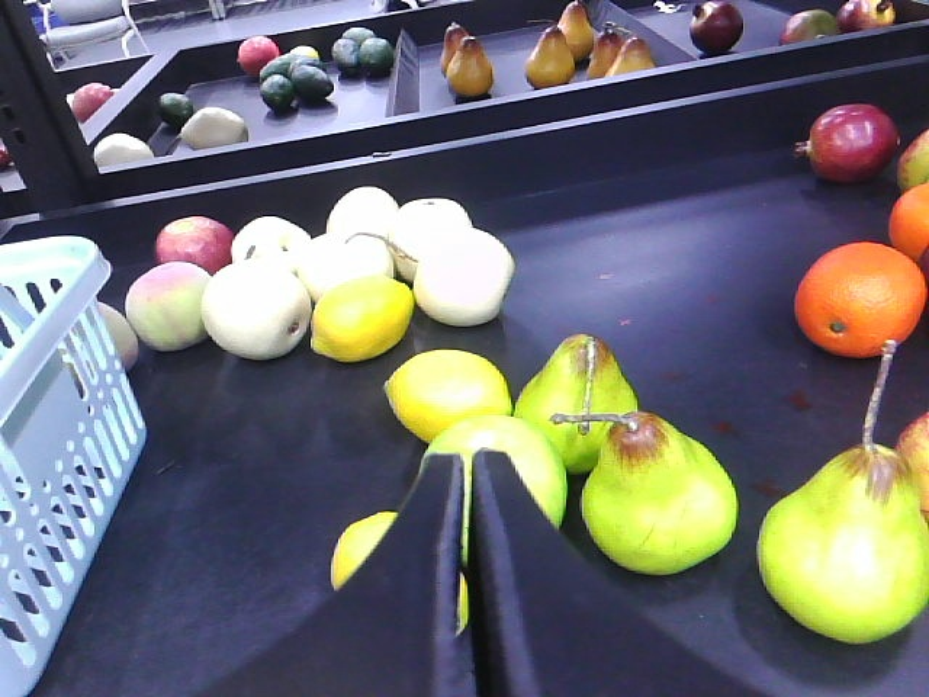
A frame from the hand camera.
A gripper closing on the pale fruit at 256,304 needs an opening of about 86 millimeters.
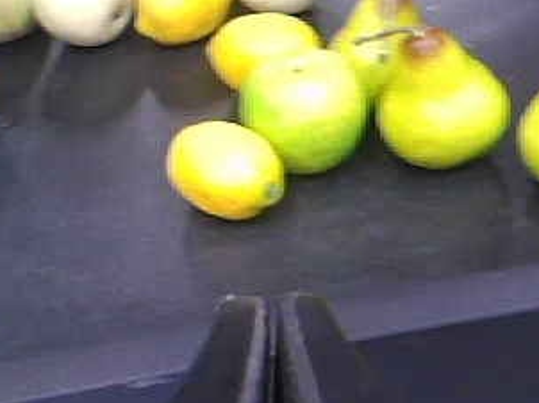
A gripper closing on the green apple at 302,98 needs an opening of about 82 millimeters.
